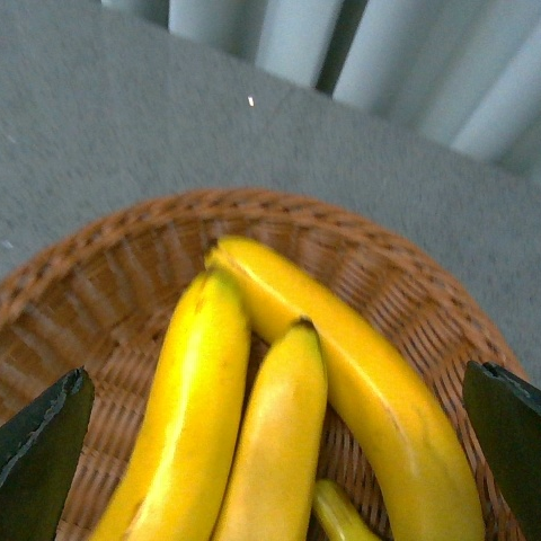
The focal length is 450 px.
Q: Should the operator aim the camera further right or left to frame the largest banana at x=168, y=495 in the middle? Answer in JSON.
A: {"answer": "left"}
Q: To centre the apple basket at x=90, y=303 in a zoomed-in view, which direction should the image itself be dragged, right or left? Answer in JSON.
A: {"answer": "right"}
